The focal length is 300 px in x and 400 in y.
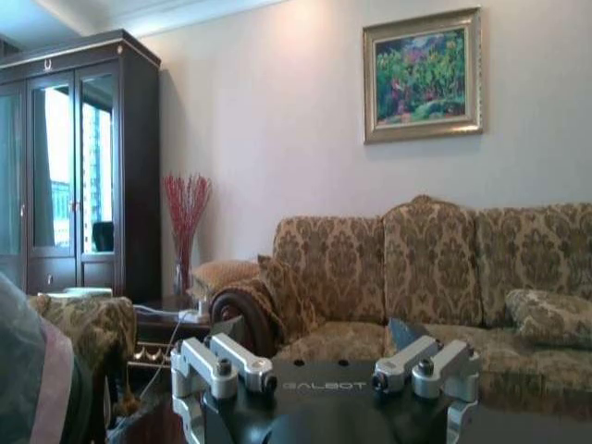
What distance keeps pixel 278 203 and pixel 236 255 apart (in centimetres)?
48.2

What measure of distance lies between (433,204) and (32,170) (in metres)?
3.202

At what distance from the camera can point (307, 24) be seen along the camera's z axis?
236.4 cm

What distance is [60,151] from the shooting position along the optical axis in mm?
2493

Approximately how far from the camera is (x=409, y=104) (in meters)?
2.143

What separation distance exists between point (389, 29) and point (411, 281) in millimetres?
1373

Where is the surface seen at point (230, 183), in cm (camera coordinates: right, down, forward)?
(-56.4, -27.5, 251.5)

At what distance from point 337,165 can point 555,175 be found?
140.4 centimetres

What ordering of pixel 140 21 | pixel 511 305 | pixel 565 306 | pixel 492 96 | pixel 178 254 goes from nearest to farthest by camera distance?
pixel 565 306
pixel 511 305
pixel 492 96
pixel 178 254
pixel 140 21

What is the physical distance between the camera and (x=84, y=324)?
1066mm

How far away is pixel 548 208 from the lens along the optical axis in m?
1.695

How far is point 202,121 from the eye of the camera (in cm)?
260.3

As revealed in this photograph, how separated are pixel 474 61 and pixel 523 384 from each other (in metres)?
1.624

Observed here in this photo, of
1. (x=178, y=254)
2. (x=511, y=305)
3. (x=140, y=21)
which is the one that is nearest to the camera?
(x=511, y=305)

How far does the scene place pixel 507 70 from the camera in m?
1.987

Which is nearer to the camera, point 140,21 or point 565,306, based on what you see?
point 565,306

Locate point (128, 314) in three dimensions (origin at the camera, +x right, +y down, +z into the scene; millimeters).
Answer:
(-687, 262, 1208)

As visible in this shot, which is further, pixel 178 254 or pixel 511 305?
pixel 178 254

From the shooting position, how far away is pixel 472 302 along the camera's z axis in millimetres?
1692

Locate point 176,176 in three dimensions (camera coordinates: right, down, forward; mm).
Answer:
(-1082, -341, 2661)

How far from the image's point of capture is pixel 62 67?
245.1 centimetres

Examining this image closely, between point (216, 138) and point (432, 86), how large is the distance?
1708 millimetres

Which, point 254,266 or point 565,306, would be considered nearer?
point 565,306
